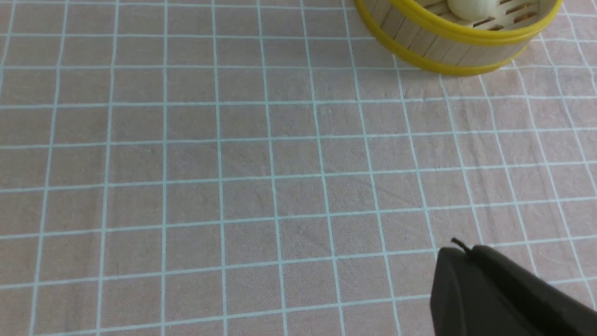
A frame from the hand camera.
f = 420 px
Between point (528,310) and point (244,127), the nearer to the camera turns out to be point (528,310).
Between point (575,68) and point (59,47), the nearer to the camera turns out to be point (59,47).
Between point (391,249) and point (542,65), the nearer to the camera turns out to be point (391,249).
